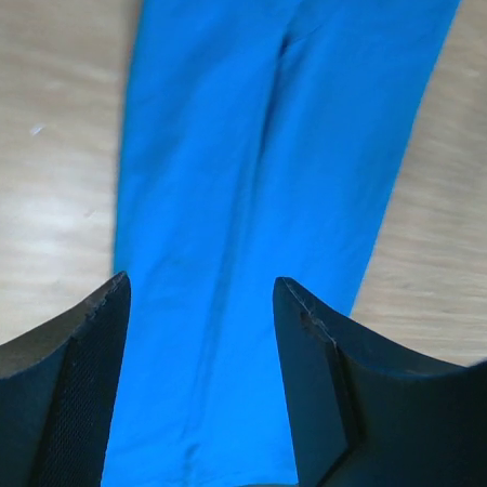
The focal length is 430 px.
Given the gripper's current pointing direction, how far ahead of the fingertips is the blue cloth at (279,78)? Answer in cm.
16.3 centimetres
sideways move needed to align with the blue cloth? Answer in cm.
Right 4.6 centimetres
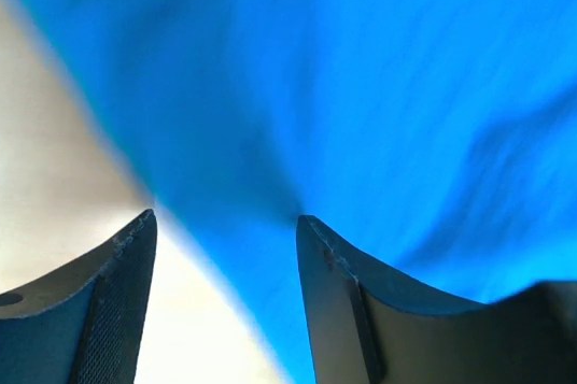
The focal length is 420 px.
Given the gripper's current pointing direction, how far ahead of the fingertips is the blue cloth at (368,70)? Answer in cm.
3.8 centimetres
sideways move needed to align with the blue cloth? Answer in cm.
Right 4.9 centimetres
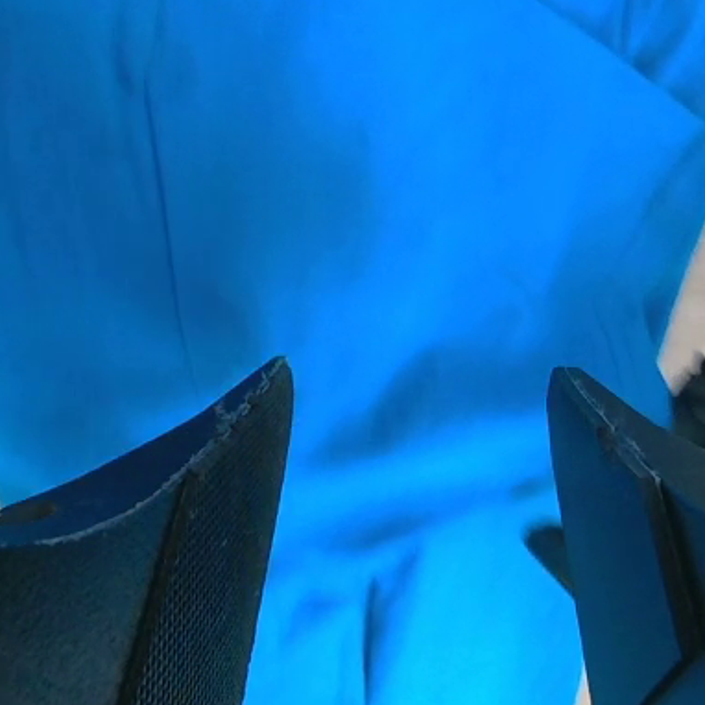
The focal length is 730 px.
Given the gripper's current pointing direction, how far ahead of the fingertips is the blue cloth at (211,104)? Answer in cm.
3.5 centimetres
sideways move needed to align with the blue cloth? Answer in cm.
Left 4.1 centimetres
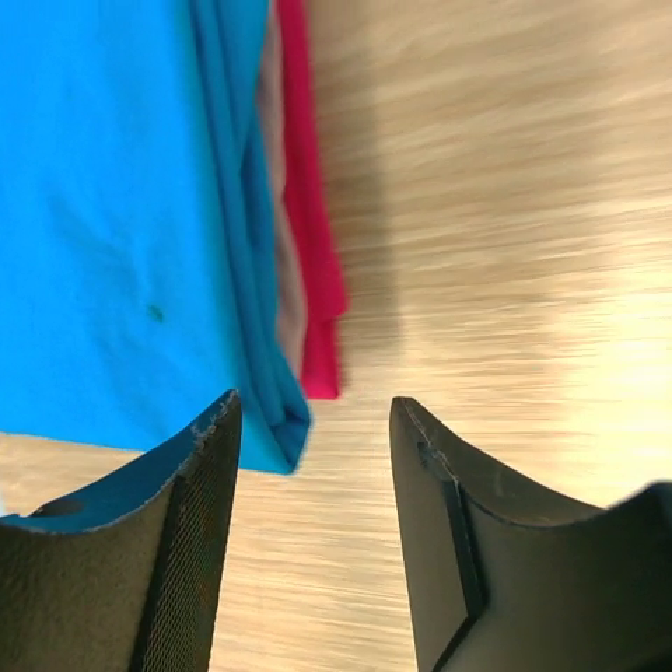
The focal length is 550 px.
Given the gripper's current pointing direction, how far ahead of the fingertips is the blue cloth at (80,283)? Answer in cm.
4.8 centimetres
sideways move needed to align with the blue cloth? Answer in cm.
Left 7.8 centimetres
